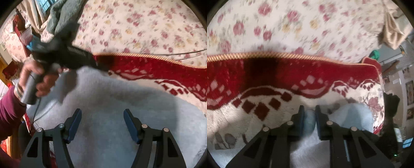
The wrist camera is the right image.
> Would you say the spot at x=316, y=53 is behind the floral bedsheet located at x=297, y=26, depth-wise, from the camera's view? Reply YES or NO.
YES.
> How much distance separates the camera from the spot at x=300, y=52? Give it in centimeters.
19.9 centimetres.
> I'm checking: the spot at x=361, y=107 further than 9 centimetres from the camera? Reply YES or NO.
YES.
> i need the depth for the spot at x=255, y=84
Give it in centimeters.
14.8 centimetres.
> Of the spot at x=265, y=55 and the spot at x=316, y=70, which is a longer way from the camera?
The spot at x=316, y=70.
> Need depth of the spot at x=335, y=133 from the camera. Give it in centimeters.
6.3 centimetres.
